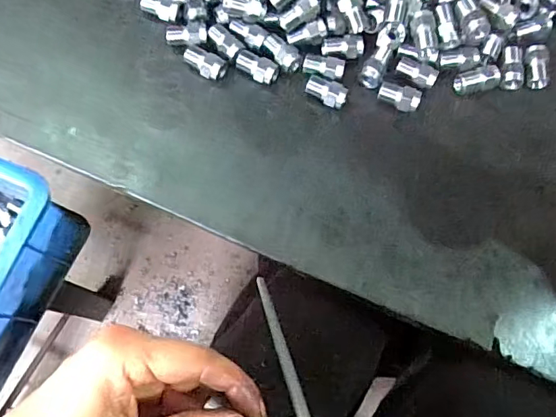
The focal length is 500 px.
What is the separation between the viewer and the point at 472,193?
34.3 centimetres

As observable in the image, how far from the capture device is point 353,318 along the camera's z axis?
0.387m

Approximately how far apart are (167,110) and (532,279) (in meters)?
0.271

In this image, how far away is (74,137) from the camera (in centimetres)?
34.9

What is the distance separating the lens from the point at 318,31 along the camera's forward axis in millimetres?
359

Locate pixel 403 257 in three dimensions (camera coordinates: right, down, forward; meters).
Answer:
(0.082, 0.032, 0.330)

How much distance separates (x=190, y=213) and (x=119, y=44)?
139 mm

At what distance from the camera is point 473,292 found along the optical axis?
32.4cm

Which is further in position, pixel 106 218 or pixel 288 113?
pixel 106 218

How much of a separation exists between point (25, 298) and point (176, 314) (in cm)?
40.7

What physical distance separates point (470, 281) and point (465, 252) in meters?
0.019

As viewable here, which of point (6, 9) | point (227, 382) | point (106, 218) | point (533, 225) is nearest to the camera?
point (227, 382)

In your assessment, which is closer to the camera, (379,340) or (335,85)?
(335,85)

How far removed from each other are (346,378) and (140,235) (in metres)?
0.622

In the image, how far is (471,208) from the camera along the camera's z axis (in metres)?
0.340

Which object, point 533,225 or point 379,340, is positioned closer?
point 533,225

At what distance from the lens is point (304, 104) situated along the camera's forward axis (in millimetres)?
361

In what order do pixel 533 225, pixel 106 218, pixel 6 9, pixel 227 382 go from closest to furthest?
pixel 227 382 → pixel 533 225 → pixel 6 9 → pixel 106 218

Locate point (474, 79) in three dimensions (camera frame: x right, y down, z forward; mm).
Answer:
(139, -91, 357)

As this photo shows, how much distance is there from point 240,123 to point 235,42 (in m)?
0.057

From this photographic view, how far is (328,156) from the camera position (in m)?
0.350

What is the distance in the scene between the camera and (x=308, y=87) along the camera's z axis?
35.1cm

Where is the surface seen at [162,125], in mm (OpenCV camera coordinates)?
(-82, -59, 356)
